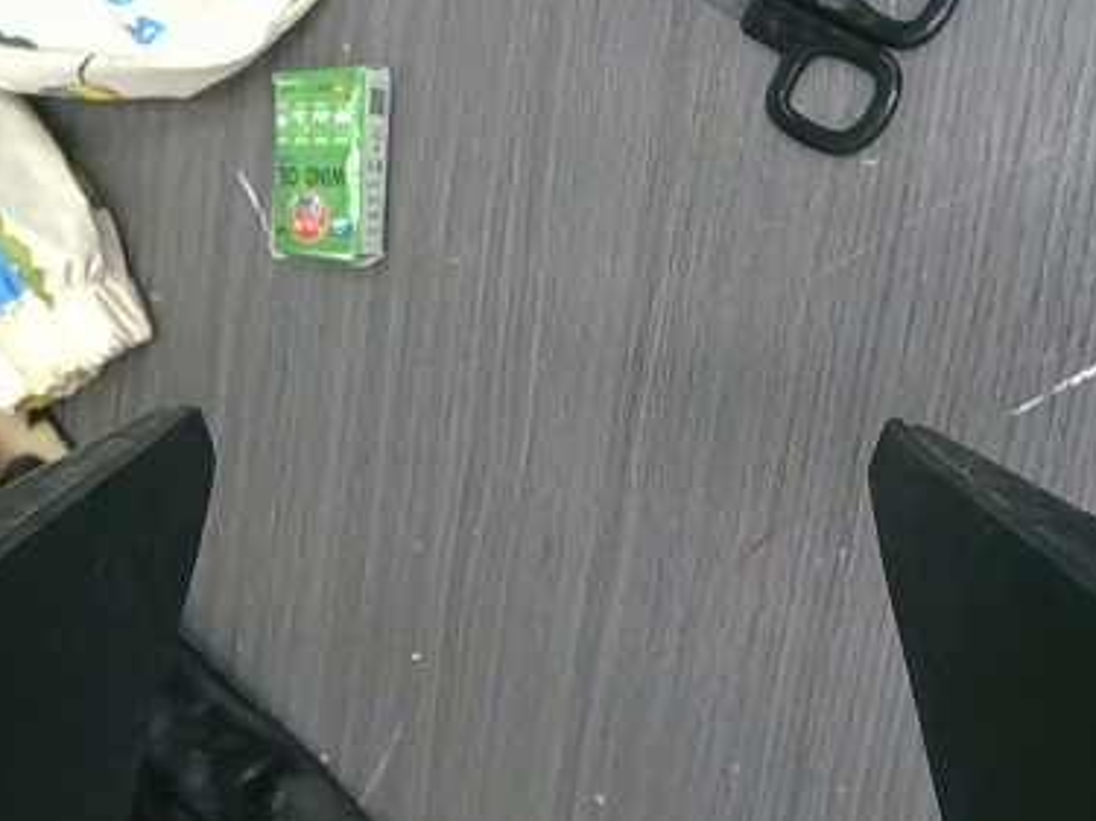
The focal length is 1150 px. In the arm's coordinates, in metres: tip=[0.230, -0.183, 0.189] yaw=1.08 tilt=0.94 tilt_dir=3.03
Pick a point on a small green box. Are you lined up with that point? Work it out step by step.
Small green box: at (328, 109)
Going straight down, the gripper lands at: (837, 349)
Offset right in the image: about -0.150 m
Offset up in the image: about 0.068 m
Image right, in the arm's axes = (cos(yaw), sin(yaw)) = (cos(1.08), sin(1.08)) = (0.471, 0.882)
Image up, in the arm's axes = (-sin(yaw), cos(yaw)) = (-0.882, 0.471)
Move = offset right * image right + offset up * image up = -0.150 * (0.471, 0.882) + 0.068 * (-0.882, 0.471) = (-0.131, -0.100) m
New position = tip + move = (0.230, -0.183) + (-0.131, -0.100) = (0.099, -0.283) m
Distance to move = sqrt((-0.131)^2 + (-0.100)^2) = 0.165 m
Lined up (within 0.02 m)? 0.165 >= 0.02, so no
